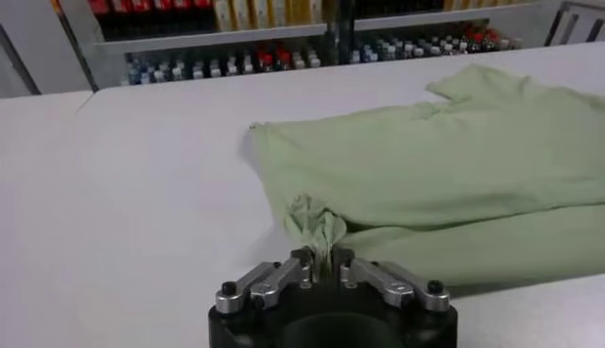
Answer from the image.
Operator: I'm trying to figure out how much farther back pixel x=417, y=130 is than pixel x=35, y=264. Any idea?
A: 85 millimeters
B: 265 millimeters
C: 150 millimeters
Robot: C
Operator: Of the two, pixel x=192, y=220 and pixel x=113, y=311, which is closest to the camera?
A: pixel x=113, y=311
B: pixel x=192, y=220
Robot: A
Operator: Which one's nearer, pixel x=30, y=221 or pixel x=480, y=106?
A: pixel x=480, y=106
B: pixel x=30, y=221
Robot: B
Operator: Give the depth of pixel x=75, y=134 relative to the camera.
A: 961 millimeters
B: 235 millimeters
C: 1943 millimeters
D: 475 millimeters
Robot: D
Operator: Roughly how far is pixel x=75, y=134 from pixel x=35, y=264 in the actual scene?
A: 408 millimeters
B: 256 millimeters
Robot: B
